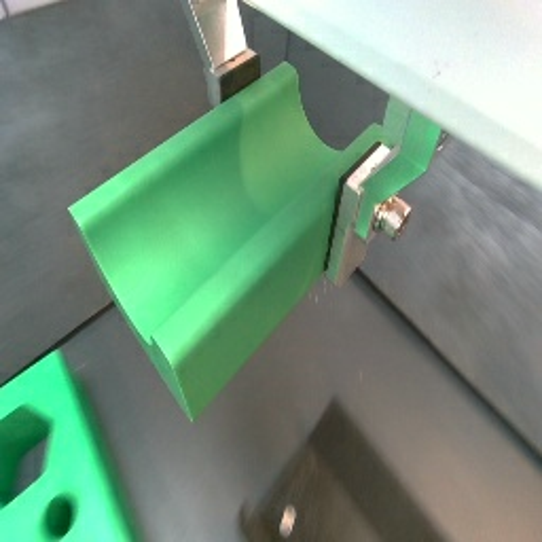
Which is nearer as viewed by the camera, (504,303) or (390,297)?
(504,303)

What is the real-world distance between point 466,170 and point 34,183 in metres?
0.410

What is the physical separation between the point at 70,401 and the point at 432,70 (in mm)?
278

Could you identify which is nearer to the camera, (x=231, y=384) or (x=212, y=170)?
(x=212, y=170)

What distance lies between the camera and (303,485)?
0.270m

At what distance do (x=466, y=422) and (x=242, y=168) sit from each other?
0.960 ft

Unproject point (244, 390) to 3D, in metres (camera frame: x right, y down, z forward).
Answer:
(-0.019, 0.083, 0.312)

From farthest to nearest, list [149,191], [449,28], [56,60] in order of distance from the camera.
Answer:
[56,60]
[149,191]
[449,28]

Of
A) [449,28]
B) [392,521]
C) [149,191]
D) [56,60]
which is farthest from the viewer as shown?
[56,60]

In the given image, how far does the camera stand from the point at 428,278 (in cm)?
33.6

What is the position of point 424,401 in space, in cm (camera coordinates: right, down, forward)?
(15.3, 9.2, 31.5)

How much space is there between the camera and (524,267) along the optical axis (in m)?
0.298

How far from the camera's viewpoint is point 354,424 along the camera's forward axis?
265 mm

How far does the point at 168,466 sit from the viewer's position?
0.278 meters

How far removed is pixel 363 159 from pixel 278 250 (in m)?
0.039

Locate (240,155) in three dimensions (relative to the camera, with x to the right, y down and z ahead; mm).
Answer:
(-10, -38, 144)

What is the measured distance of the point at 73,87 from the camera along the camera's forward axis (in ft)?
1.016

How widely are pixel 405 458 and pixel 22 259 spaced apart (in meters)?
0.369

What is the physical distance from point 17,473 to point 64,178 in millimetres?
195

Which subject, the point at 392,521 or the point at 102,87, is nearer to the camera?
the point at 392,521

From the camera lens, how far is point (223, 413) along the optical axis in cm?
30.1

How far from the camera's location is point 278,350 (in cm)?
33.3

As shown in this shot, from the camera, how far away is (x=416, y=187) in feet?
1.136
